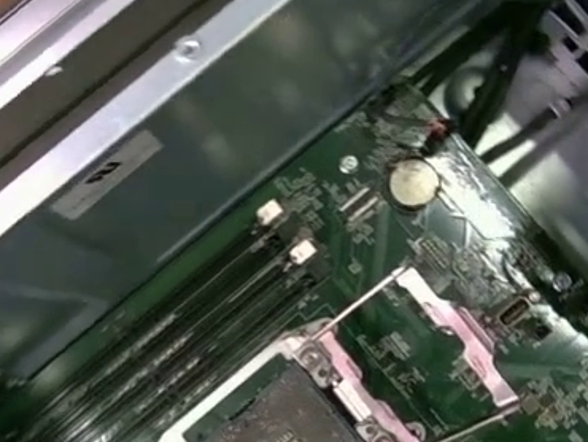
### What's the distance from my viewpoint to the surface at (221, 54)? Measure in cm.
I'd say 12.0 centimetres.

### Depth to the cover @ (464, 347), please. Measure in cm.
The camera is 25.6 centimetres from the cover @ (464, 347).

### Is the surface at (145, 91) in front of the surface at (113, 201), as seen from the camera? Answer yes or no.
yes

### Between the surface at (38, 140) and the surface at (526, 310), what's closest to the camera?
Should be the surface at (38, 140).

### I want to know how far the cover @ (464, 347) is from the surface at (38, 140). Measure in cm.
Somewhere around 19.3 centimetres.

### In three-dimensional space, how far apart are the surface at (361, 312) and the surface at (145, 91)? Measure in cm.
It's about 16.3 centimetres.

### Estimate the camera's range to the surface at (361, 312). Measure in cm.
Roughly 25.9 centimetres.

